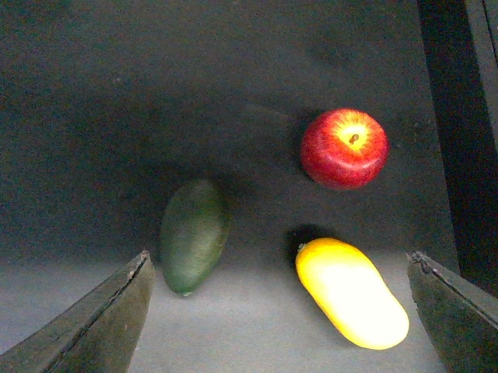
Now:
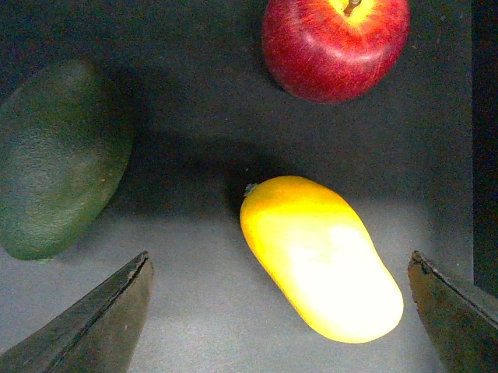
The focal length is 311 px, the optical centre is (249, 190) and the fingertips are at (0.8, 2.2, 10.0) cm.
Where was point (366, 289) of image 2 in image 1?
[380, 308]
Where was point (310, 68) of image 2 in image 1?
[333, 174]
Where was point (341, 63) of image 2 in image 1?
[351, 171]
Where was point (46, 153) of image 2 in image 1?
[193, 231]
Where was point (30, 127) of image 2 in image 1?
[184, 217]
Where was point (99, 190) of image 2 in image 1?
[219, 251]
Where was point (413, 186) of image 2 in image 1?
[409, 239]
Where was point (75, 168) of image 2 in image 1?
[209, 238]
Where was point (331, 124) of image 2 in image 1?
[348, 203]
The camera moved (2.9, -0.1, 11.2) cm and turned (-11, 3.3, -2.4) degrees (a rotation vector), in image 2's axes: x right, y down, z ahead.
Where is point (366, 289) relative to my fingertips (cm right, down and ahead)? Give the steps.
Same point in image 1: (380, 308)
Lens distortion: small
Corrected for the turn = (380, 308) rotated by (11, -3.3, 2.4) degrees = (350, 246)
Shift in y = 246 - 289 = -43 px
Pixels from centre = 246 - 190 = 56 px
Depth = (focal length * move down - pixels from centre * move ahead) / shift = (311 * (-0.1) - 56 * 11.2) / (-43) = (-31.1 - 627.2) / (-43) = -658.3 / (-43) = 15.3 cm
Right of the camera = (x - centre x) * depth / focal length = (366 - 249) * 15.3 / 311 = 5.8 cm
Down from the camera = (y - centre y) * depth / focal length = (289 - 190) * 15.3 / 311 = 4.9 cm
Offset = (right, down, depth) - fingertips = (5.8, 4.9, 15.3) - (0.8, 2.2, 10.0) = (5.0, 2.7, 5.3) cm
Between the fingers? no
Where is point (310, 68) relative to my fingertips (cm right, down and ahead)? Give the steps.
Same point in image 1: (333, 174)
Lens distortion: small
Corrected for the turn = (333, 174) rotated by (11, -3.3, 2.4) degrees = (318, 117)
Shift in y = 117 - 68 = 49 px
Pixels from centre = 117 - 190 = -73 px
Depth = (focal length * move down - pixels from centre * move ahead) / shift = (311 * (-0.1) - (-73) * 11.2) / 49 = (-31.1 - (-817.6)) / 49 = 786.5 / 49 = 16.1 cm
Right of the camera = (x - centre x) * depth / focal length = (310 - 249) * 16.1 / 311 = 3.2 cm
Down from the camera = (y - centre y) * depth / focal length = (68 - 190) * 16.1 / 311 = -6.3 cm
Offset = (right, down, depth) - fingertips = (3.2, -6.3, 16.1) - (0.8, 2.2, 10.0) = (2.4, -8.5, 6.1) cm
Between the fingers? no
